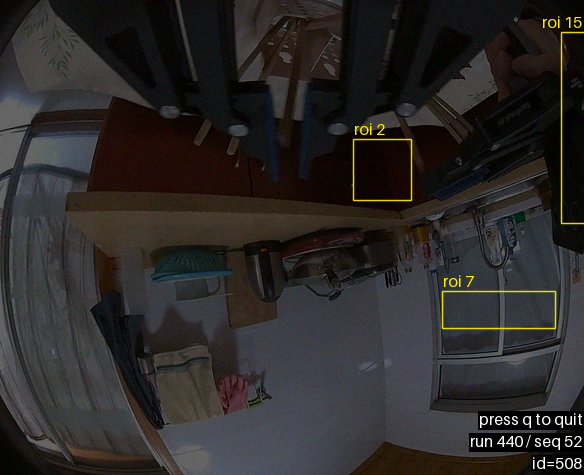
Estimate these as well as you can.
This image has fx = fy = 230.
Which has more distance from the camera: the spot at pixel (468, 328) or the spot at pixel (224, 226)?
The spot at pixel (468, 328).
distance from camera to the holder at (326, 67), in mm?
213 millimetres.
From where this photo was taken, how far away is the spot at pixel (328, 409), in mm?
1082 millimetres.
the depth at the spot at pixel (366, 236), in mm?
1041 millimetres.
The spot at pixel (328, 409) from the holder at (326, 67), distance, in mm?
1624 millimetres.
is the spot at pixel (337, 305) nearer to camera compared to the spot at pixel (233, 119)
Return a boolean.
False
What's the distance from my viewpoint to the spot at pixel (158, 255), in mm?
770 millimetres.
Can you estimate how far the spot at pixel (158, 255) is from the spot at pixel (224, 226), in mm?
436 millimetres.
